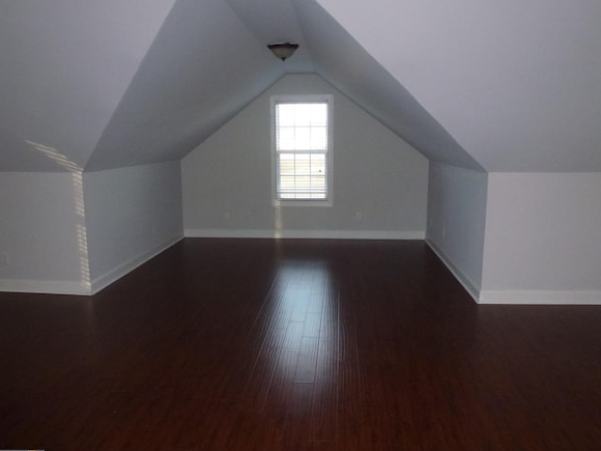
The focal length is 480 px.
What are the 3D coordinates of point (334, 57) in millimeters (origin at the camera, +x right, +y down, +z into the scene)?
(295, -1467, 4185)

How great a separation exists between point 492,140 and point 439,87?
2.51 ft

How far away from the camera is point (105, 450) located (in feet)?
7.57

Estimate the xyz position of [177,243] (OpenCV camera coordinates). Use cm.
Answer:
(-176, 25, 685)

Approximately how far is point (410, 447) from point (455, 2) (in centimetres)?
227

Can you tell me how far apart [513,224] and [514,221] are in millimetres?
28

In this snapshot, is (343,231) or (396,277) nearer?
(396,277)

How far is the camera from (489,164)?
3.95 meters

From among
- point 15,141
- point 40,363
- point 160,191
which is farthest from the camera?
point 160,191

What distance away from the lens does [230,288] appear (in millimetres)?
4802

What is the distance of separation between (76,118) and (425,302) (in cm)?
329

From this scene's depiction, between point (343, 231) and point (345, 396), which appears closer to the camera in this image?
point (345, 396)

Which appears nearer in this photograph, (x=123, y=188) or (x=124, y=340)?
(x=124, y=340)

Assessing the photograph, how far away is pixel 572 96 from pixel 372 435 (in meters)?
2.39

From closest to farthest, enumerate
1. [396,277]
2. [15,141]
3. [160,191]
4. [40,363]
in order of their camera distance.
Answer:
[40,363], [15,141], [396,277], [160,191]

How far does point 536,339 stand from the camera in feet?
11.6

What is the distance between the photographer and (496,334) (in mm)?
3638

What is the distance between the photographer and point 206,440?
2381 mm

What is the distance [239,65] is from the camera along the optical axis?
4.80 m

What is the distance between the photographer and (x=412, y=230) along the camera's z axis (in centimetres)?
705

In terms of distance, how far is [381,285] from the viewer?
489cm

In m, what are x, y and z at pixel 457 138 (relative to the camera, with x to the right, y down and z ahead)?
(1.18, -0.66, 3.60)

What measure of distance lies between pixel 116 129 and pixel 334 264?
289 cm
